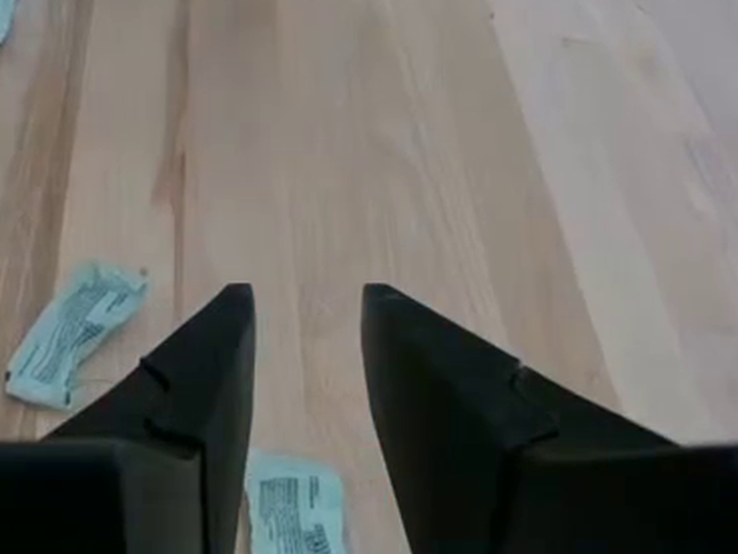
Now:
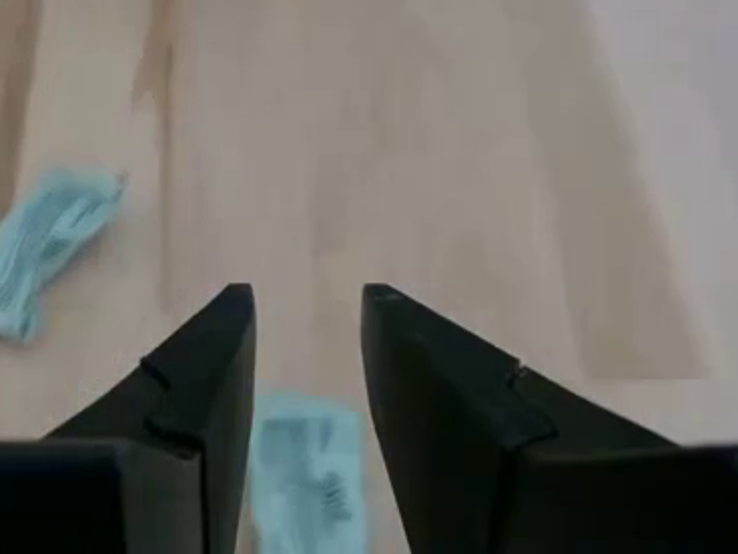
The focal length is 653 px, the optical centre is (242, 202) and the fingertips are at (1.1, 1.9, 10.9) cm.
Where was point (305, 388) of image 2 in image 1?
[296, 452]
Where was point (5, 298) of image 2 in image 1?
[49, 373]
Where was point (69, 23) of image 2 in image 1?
[97, 133]
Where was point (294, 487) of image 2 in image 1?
[286, 536]
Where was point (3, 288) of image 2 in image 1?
[47, 365]
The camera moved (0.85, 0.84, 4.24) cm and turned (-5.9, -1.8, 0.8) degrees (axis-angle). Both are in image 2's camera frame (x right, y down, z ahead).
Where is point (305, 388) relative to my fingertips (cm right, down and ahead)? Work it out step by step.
Same point in image 1: (296, 452)
Lens distortion: small
Corrected for the turn = (296, 452) rotated by (5.9, 1.8, -0.8) degrees = (318, 377)
Parallax in x = 318 - 305 = 13 px
Pixels from centre = 318 - 242 = 76 px
Depth = (focal length * move right - pixels from centre * move ahead) / parallax = (653 * 0.85 - 76 * 4.24) / 13 = (555.05 - 322.24) / 13 = 232.81 / 13 = 17.9 cm
Right of the camera = (x - centre x) * depth / focal length = (305 - 242) * 17.9 / 653 = 1.7 cm
Down from the camera = (y - centre y) * depth / focal length = (388 - 202) * 17.9 / 653 = 5.1 cm
From the fingertips = (right, down, depth) - fingertips = (1.7, 5.1, 17.9) - (1.1, 1.9, 10.9) = (0.6, 3.2, 7.0) cm
Would the fingertips close on that exact spot? no
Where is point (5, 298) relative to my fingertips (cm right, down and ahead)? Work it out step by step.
Same point in image 1: (49, 373)
Lens distortion: small
Corrected for the turn = (49, 373) rotated by (5.9, 1.8, -0.8) degrees = (77, 304)
Parallax in x = 77 - 5 = 72 px
Pixels from centre = 77 - 242 = -165 px
Depth = (focal length * move right - pixels from centre * move ahead) / parallax = (653 * 0.85 - (-165) * 4.24) / 72 = (555.05 - (-699.6)) / 72 = 1254.65 / 72 = 17.4 cm
Right of the camera = (x - centre x) * depth / focal length = (5 - 242) * 17.4 / 653 = -6.3 cm
Down from the camera = (y - centre y) * depth / focal length = (298 - 202) * 17.4 / 653 = 2.6 cm
From the fingertips = (right, down, depth) - fingertips = (-6.3, 2.6, 17.4) - (1.1, 1.9, 10.9) = (-7.4, 0.7, 6.5) cm
Would the fingertips close on that exact spot? no
